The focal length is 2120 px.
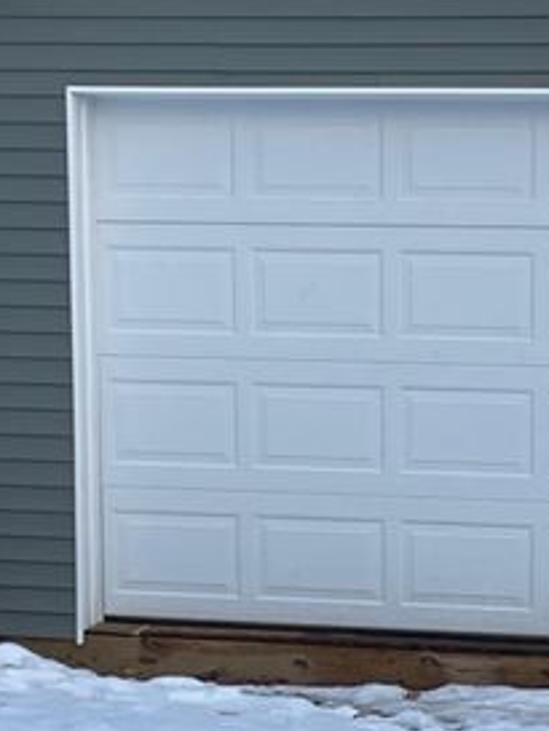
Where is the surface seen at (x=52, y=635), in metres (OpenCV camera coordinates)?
(-0.92, 1.12, 8.80)

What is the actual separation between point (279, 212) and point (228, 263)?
0.30m

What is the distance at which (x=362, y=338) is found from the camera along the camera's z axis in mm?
8645

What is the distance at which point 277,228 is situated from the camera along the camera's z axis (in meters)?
8.70

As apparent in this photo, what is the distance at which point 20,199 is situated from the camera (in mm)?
8719

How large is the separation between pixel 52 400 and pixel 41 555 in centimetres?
65

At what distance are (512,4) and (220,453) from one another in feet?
7.21

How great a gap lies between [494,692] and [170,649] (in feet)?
4.49

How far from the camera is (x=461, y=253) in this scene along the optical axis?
8.51 meters

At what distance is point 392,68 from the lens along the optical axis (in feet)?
27.3

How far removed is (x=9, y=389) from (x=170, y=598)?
3.62 feet

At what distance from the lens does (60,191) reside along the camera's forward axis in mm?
8665

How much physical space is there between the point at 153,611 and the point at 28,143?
2.01 m

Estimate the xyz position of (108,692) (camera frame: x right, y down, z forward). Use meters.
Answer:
(-0.64, 1.25, 8.11)

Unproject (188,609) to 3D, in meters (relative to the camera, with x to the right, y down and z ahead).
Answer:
(-0.36, 1.02, 8.90)

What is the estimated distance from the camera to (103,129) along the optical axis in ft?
28.9

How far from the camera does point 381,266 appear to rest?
8.60 m

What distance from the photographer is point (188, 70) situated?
27.9 ft
